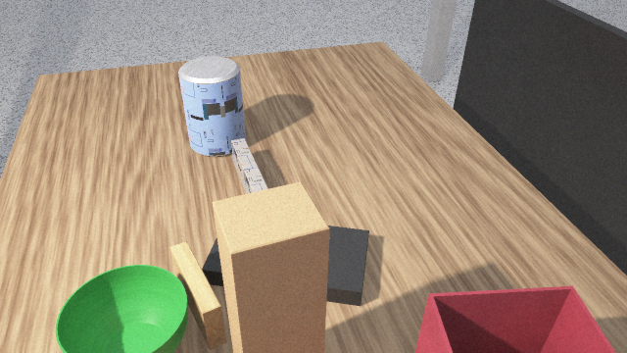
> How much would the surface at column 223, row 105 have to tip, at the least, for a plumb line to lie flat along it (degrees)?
0 deg
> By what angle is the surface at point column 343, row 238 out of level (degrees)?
0 deg
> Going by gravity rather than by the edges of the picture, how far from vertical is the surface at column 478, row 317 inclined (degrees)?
0 deg
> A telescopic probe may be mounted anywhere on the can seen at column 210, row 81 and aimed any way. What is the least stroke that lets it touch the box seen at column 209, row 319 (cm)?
20.1 cm
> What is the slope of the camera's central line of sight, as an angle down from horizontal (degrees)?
37 deg
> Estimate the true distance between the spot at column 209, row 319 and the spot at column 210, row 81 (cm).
29.1 cm
